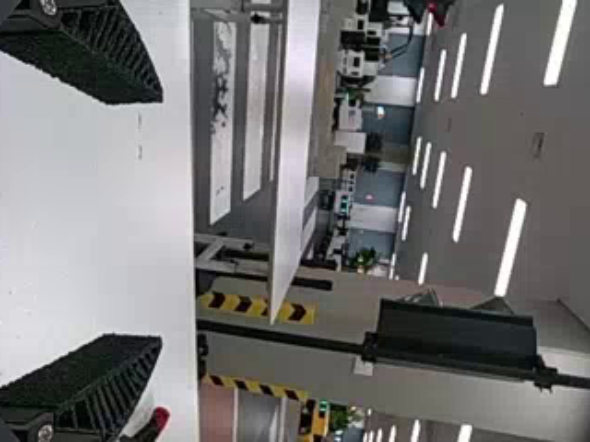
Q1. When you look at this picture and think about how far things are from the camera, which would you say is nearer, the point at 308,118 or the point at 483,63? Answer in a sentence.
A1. The point at 308,118 is nearer the lens.

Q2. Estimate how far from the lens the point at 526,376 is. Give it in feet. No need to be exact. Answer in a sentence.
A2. I'd estimate 6 feet.

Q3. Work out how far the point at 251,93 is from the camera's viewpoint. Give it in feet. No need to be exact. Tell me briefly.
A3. Roughly 11 feet.

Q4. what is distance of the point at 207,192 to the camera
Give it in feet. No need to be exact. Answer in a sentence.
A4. The point at 207,192 sits about 9 feet away.

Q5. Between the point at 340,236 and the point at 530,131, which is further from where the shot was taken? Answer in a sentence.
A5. The point at 340,236 is farther.

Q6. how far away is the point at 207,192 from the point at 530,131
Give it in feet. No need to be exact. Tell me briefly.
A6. Approximately 12 feet.

